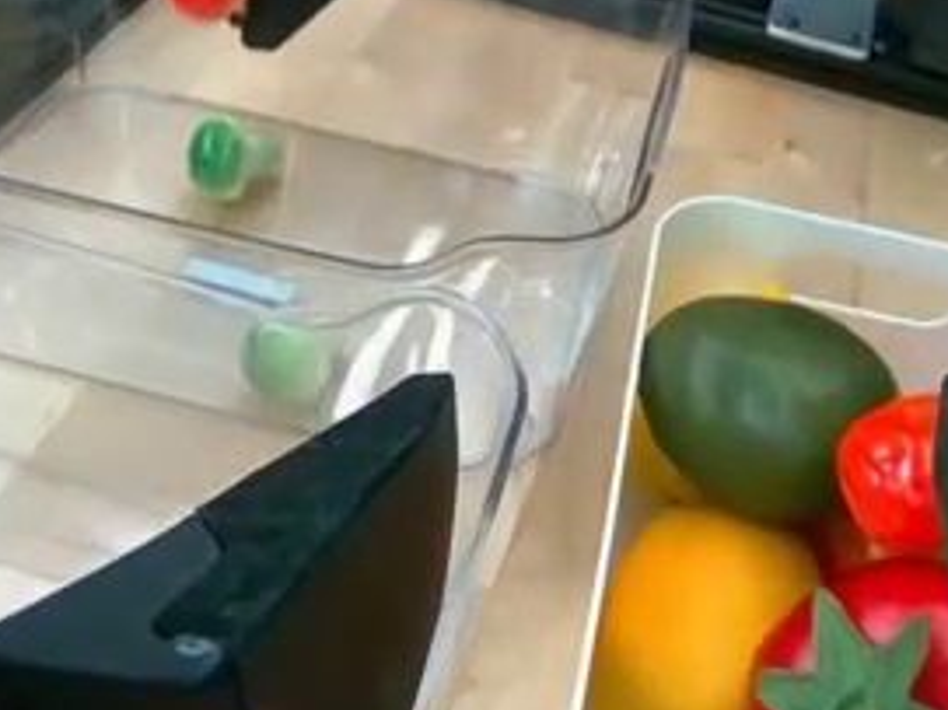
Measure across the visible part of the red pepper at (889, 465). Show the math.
True size: about 3.0 cm
Opposite edges: (887, 404), (892, 551)
Size in the image = sqrt((892 - 887)^2 + (551 - 404)^2) = 147 px
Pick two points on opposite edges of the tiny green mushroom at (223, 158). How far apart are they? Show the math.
True size: about 3.1 cm
Opposite edges: (191, 145), (268, 178)
Size in the image = sqrt((268 - 191)^2 + (178 - 145)^2) = 84 px
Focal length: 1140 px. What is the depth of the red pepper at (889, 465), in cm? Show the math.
Depth = focal length * true size / size in the image = 1140 * 3.0 / 147 = 23.3 cm
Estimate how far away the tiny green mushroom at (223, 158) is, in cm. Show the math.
Depth = focal length * true size / size in the image = 1140 * 3.1 / 84 = 42.1 cm
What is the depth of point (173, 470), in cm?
33.0
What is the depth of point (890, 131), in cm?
53.2
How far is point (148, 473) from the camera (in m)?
0.327
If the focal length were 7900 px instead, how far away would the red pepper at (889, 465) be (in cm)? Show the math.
Depth = focal length * true size / size in the image = 7900 * 3.0 / 147 = 161.2 cm
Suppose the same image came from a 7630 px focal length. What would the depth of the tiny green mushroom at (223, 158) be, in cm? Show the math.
Depth = focal length * true size / size in the image = 7630 * 3.1 / 84 = 281.6 cm
